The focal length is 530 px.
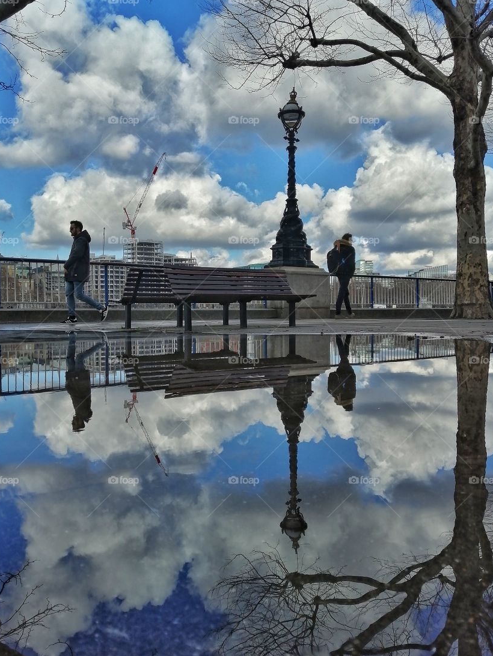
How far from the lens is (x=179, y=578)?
3.82ft

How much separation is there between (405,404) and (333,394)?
1.60ft

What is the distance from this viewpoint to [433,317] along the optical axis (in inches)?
803

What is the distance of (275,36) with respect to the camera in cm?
1352

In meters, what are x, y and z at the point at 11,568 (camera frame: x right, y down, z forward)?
(-0.54, 0.55, 1.22)

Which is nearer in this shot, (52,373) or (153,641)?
(153,641)

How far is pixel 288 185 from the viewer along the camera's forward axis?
1702 centimetres

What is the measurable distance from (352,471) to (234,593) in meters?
0.96

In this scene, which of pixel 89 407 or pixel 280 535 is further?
pixel 89 407

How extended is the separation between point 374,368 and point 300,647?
13.9 ft

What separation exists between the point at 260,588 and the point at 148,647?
280mm

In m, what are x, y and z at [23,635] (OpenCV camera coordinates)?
(-0.41, 0.56, 0.96)

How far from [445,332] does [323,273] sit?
7706 mm

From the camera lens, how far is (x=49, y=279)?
1440 centimetres

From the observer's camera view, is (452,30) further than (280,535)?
Yes

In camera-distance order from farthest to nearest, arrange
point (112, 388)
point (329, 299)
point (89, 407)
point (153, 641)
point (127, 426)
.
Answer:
point (329, 299)
point (112, 388)
point (89, 407)
point (127, 426)
point (153, 641)

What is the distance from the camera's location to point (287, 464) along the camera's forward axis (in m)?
2.02

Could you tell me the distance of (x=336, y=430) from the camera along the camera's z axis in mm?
2576

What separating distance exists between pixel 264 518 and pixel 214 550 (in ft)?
0.82

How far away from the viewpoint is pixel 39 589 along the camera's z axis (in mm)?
1114

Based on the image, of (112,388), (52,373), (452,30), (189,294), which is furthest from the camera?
(452,30)

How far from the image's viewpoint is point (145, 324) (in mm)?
13785

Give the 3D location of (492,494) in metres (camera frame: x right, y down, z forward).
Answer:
(0.79, 0.53, 1.73)
